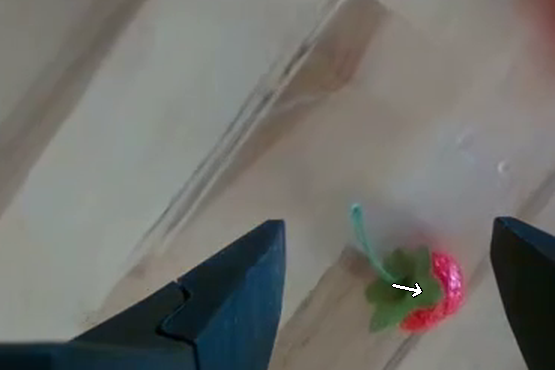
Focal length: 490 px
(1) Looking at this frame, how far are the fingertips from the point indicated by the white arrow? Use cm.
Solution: ~3.5 cm
